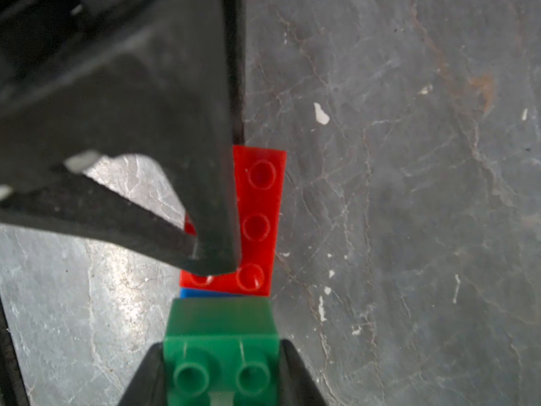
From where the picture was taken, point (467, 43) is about 16.9 centimeters away.
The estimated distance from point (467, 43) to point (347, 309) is 14.2 centimeters.
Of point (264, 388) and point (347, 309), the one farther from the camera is point (347, 309).
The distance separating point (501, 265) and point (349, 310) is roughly 8.5 centimeters.
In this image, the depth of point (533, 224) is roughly 19.1 centimeters.
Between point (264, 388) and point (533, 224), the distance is 17.9 centimeters.
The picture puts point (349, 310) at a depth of 18.3 centimeters.
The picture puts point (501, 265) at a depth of 19.2 centimeters.
